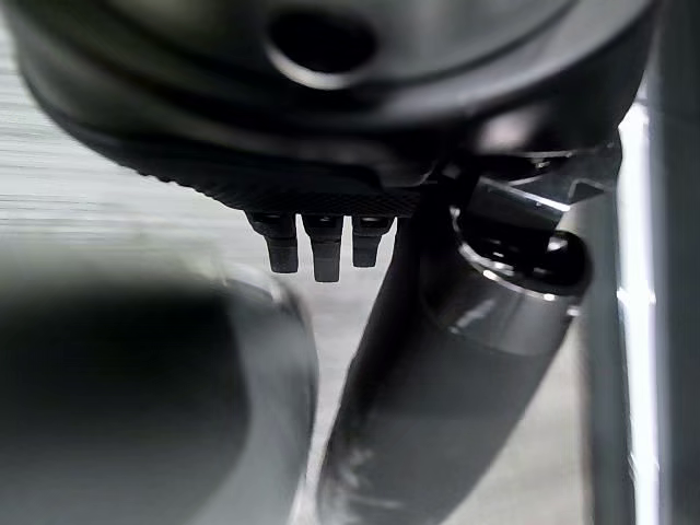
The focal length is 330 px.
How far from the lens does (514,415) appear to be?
0.09 meters

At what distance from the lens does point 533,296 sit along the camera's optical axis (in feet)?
0.21

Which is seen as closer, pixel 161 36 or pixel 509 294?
pixel 161 36

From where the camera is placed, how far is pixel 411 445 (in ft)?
0.31

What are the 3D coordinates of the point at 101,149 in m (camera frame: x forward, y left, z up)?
(0.065, 0.051, 0.025)

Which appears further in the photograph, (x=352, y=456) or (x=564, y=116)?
(x=352, y=456)

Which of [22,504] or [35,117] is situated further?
[35,117]

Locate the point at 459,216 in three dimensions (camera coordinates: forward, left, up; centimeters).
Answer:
(6.5, -1.8, 1.2)

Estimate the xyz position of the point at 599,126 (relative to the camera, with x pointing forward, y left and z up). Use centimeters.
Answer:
(6.0, -4.2, 2.7)

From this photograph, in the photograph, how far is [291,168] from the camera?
0.07 meters

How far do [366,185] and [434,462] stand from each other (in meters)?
0.08

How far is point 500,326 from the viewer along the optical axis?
69 millimetres

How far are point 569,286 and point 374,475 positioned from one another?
8.1 centimetres

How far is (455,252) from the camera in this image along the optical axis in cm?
6.6

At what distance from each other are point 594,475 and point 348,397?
0.99 m

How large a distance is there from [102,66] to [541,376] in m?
0.10

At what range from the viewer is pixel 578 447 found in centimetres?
82.7

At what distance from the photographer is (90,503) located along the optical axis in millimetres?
165

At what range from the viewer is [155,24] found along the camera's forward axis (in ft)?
0.14

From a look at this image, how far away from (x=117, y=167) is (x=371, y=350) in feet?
2.09

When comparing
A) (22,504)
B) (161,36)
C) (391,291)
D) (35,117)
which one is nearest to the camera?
(161,36)

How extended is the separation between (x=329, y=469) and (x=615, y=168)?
11.8cm

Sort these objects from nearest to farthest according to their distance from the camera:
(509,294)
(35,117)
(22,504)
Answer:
(509,294) → (22,504) → (35,117)
